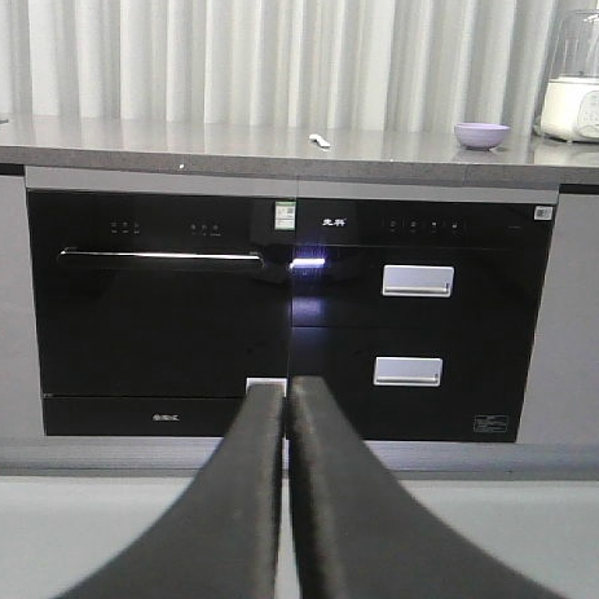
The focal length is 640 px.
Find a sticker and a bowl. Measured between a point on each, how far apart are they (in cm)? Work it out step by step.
Sticker: at (286, 207), depth ≈ 143.1 cm
Bowl: at (479, 136), depth ≈ 157.9 cm
Difference in the image plane ≈ 50.7 cm
Depth difference = 157.9 - 143.1 = 14.8 cm
Distance = sqrt(difference in the image plane^2 + depth difference^2) = sqrt(50.7^2 + 14.8^2) = 52.8 cm
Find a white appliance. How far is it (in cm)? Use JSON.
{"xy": [588, 88], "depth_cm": 179.5}
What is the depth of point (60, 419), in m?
1.58
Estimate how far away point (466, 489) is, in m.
1.64
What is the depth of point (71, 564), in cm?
133.8
